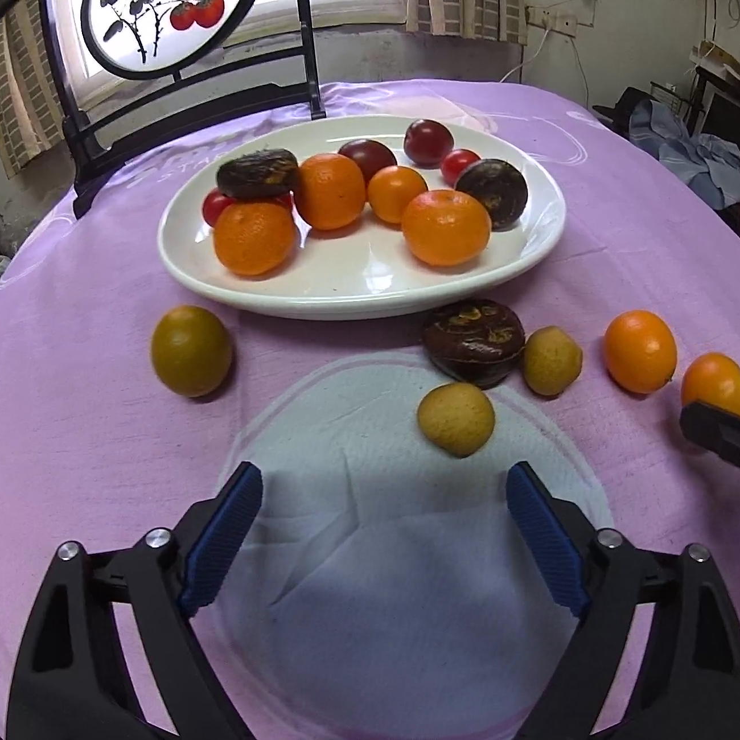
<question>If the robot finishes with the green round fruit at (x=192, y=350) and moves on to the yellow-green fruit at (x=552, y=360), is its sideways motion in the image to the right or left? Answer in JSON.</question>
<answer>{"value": "right"}</answer>
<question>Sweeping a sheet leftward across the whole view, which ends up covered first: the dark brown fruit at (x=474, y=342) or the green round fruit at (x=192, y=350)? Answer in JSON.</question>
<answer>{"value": "the dark brown fruit"}</answer>
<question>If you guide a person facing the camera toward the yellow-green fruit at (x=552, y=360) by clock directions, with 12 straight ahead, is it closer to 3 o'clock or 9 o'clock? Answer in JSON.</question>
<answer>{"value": "9 o'clock"}</answer>
